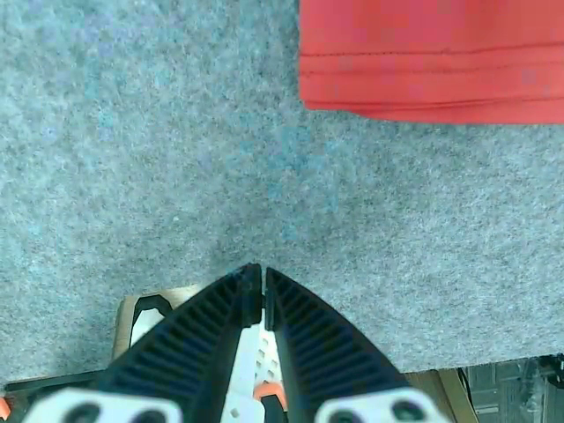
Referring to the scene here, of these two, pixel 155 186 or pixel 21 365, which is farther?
pixel 21 365

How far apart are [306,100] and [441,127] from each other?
6.7cm

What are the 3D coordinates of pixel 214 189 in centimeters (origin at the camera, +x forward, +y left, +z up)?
(20.3, 3.9, 1.1)

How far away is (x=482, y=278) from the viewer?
22.3 centimetres

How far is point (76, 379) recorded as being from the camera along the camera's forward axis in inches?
10.53

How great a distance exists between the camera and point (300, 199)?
0.204 metres

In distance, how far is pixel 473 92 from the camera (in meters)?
0.150

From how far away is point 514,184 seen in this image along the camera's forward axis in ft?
0.644

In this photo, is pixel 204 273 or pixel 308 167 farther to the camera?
pixel 204 273

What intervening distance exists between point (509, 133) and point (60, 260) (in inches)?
9.62

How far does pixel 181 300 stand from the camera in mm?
240

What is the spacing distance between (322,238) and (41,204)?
15.0cm

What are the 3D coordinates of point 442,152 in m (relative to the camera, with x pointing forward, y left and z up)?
(0.190, -0.073, 0.028)

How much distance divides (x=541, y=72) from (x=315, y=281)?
144 mm

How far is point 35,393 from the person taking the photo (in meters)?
0.273

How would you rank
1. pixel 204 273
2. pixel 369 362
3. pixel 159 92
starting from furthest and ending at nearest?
pixel 204 273 > pixel 159 92 > pixel 369 362

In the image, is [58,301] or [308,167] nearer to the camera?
[308,167]

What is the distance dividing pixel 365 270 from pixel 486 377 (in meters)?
1.319

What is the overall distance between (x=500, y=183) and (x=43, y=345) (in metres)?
0.288

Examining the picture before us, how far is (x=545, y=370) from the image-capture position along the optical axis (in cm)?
125.4

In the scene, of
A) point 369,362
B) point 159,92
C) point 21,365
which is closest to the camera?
point 369,362

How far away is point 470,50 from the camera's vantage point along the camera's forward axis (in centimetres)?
14.4

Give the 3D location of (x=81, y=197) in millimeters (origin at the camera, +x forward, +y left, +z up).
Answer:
(208, 109, 7)
